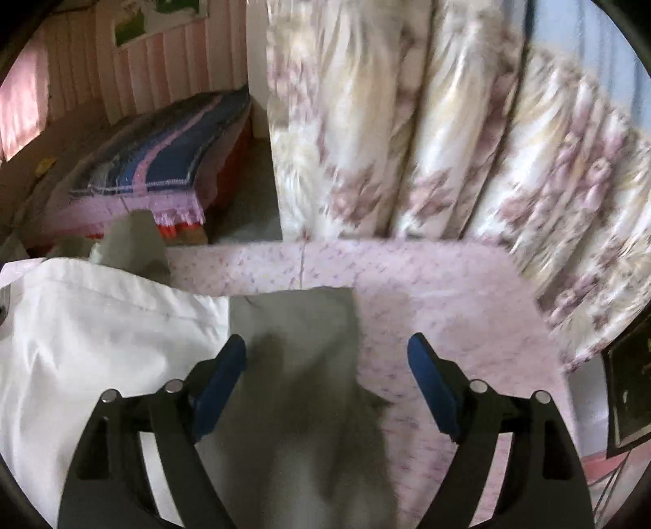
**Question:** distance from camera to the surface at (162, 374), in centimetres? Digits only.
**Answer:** 12.3

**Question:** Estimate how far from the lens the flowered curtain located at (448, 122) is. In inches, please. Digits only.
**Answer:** 6.2

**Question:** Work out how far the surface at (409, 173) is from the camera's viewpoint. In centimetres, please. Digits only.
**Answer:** 20.6

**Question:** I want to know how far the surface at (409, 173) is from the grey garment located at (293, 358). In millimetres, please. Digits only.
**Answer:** 180

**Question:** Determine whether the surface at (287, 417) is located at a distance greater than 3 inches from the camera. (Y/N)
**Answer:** Y

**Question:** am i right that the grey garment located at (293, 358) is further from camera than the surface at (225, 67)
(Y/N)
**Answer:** N

